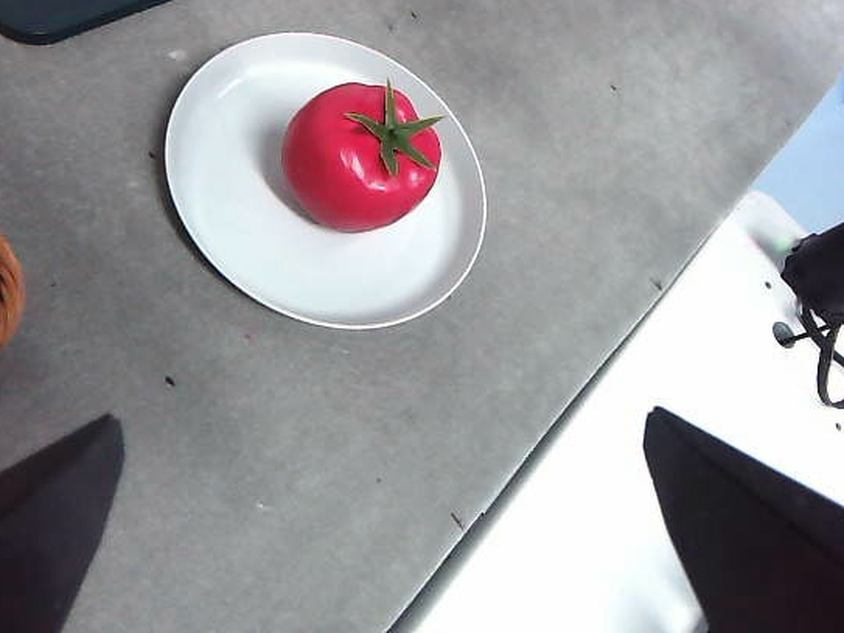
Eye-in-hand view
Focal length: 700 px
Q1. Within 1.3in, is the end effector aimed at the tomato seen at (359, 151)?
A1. yes

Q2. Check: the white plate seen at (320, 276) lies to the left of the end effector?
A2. yes

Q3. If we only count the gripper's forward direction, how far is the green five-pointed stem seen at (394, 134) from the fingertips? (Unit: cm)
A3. 26.1cm

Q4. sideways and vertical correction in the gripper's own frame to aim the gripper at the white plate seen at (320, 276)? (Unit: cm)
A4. 3.7cm left, 7.1cm down

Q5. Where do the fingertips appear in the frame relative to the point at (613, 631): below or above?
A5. above

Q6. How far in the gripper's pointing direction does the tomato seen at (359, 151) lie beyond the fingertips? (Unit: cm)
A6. 25.1cm

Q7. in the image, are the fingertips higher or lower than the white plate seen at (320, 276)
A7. lower

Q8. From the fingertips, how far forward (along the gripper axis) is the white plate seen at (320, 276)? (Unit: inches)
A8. 9.9in

